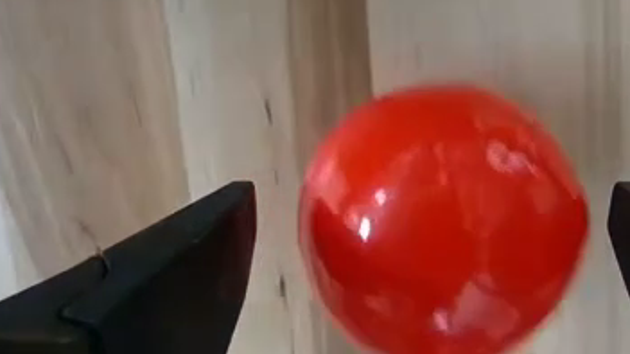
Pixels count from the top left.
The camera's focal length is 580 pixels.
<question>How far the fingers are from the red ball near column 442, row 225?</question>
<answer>1.4 centimeters, roughly.</answer>
